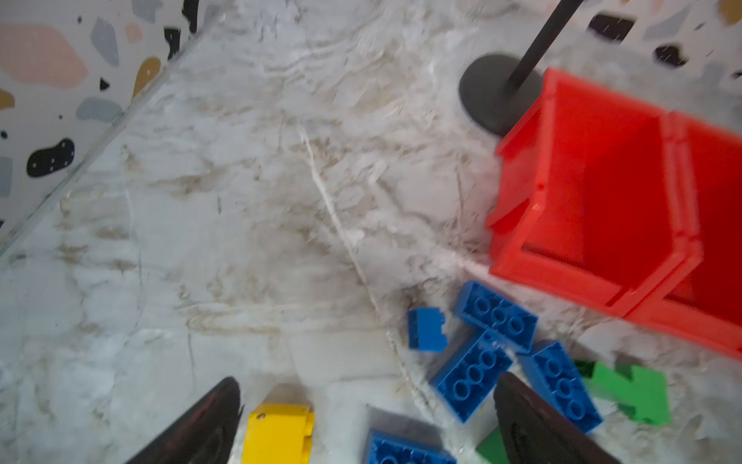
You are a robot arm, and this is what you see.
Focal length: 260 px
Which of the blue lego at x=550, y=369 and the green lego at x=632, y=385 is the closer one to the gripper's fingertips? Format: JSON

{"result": "blue lego"}

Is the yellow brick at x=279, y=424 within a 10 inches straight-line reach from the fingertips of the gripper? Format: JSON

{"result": true}

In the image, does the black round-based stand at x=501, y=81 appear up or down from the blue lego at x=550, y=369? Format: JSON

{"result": "up"}

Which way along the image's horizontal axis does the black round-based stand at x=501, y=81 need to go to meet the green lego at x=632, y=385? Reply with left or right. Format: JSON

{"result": "right"}

